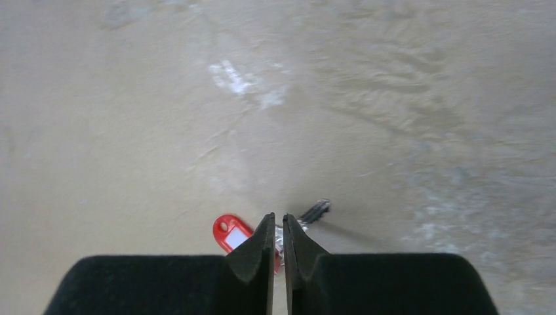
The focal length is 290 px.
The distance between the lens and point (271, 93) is 14.9 cm.
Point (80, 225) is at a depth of 21.5 cm.
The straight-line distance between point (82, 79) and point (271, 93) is 12.8 cm.
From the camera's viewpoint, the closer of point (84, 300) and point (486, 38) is point (84, 300).
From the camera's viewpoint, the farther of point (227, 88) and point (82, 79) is point (82, 79).
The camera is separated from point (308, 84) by 14.3 cm.
